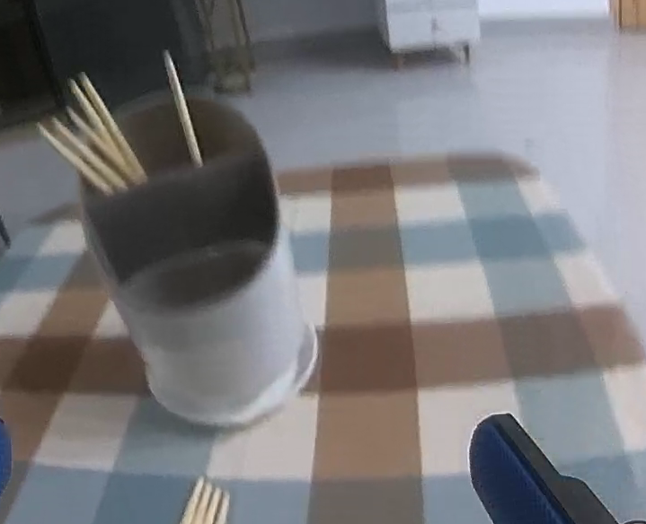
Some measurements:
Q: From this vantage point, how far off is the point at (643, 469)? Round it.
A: 0.27 m
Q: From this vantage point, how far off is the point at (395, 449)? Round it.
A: 0.31 m
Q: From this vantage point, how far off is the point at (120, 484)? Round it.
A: 0.31 m
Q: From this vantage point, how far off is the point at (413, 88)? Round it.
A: 1.78 m
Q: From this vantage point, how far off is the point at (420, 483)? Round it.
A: 0.29 m
